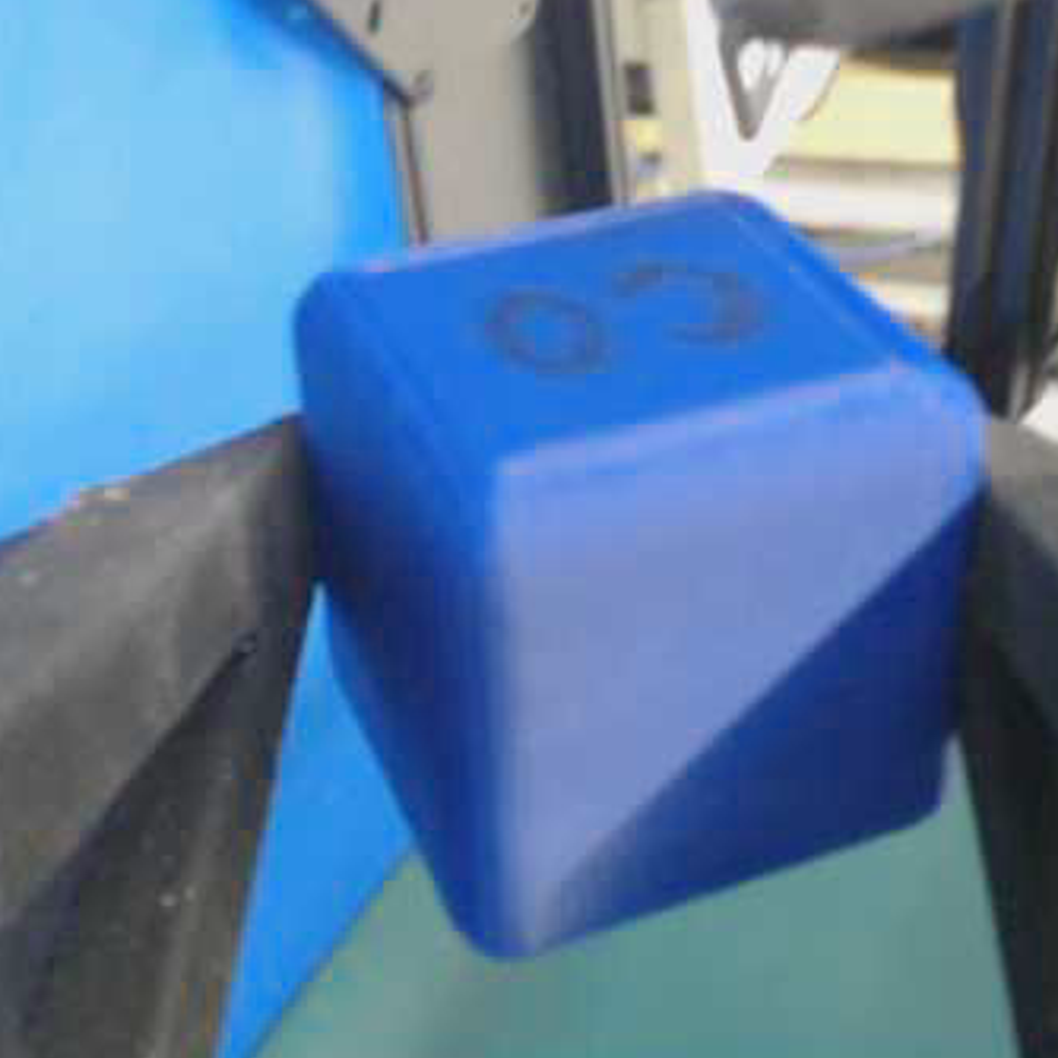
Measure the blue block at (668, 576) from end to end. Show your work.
True size ~ 5.1 cm
Endpoints: (586, 220), (739, 880)
Size in pixels = sqrt((739 - 586)**2 + (880 - 220)**2) = 678 px
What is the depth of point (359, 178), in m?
0.641
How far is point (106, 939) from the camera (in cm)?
12.1
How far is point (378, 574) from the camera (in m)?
0.143
